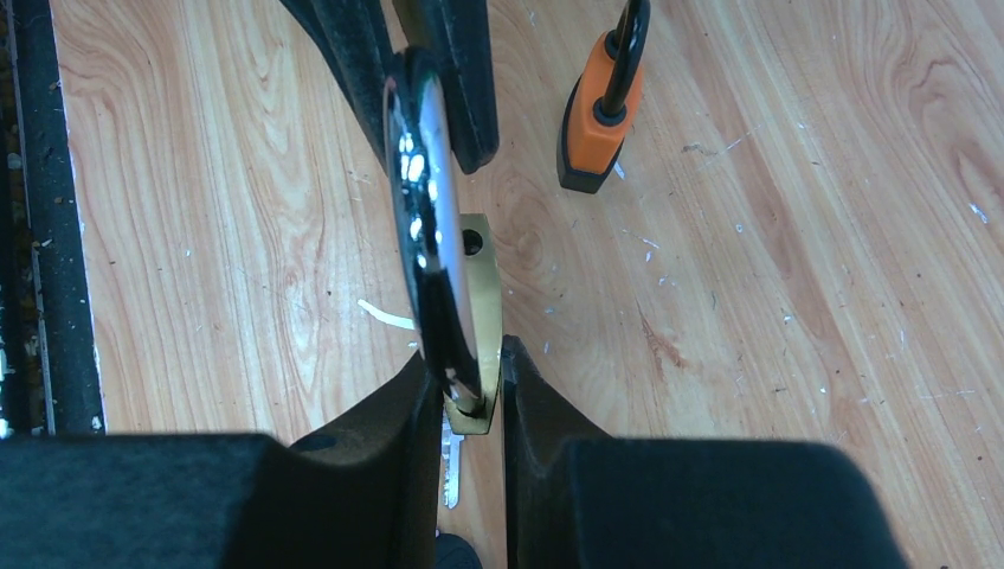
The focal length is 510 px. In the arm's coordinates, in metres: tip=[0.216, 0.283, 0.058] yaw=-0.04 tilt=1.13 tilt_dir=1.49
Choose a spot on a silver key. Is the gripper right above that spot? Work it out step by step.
Silver key: pixel (451, 462)
Spot straight below the gripper: (473, 363)
Error right in the image: about -0.008 m
Error up in the image: about -0.035 m
Image right, in the arm's axes = (cos(yaw), sin(yaw)) = (cos(-0.04), sin(-0.04)) = (0.999, -0.040)
Image up, in the arm's axes = (-sin(yaw), cos(yaw)) = (0.040, 0.999)
Move = error right * image right + error up * image up = -0.008 * (0.999, -0.040) + (-0.035) * (0.040, 0.999) = (-0.009, -0.035) m
Goal = tip + move = (0.216, 0.283) + (-0.009, -0.035) = (0.207, 0.248) m
Length of the move = sqrt((-0.009)^2 + (-0.035)^2) = 0.036 m
Lined up (within 0.02 m)? 0.036 >= 0.02, so no
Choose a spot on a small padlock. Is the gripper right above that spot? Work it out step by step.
Small padlock: pixel (604, 97)
Spot straight below the gripper: (473, 363)
Error right in the image: about 0.039 m
Error up in the image: about 0.078 m
Image right, in the arm's axes = (cos(yaw), sin(yaw)) = (cos(-0.04), sin(-0.04)) = (0.999, -0.040)
Image up, in the arm's axes = (-sin(yaw), cos(yaw)) = (0.040, 0.999)
Move = error right * image right + error up * image up = 0.039 * (0.999, -0.040) + 0.078 * (0.040, 0.999) = (0.042, 0.076) m
Goal = tip + move = (0.216, 0.283) + (0.042, 0.076) = (0.258, 0.359) m
Length of the move = sqrt(0.042^2 + 0.076^2) = 0.087 m
Lined up (within 0.02 m)? 0.087 >= 0.02, so no
